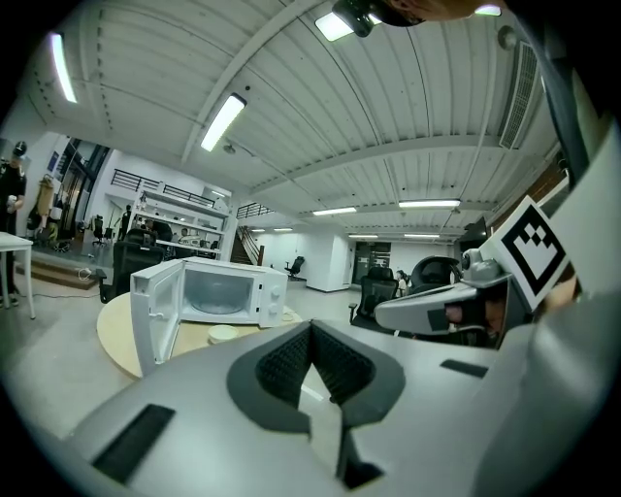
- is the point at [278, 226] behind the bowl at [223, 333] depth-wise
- yes
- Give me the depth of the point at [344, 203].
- The point at [344, 203] sits about 13.4 ft away.
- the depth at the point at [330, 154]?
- I'd estimate 7.4 ft.
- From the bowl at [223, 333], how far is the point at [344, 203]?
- Close to 13.8 ft.
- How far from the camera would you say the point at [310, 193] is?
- Roughly 12.3 ft from the viewpoint.
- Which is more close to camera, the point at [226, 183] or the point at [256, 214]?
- The point at [226, 183] is closer to the camera.
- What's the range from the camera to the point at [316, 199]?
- About 13.2 ft.
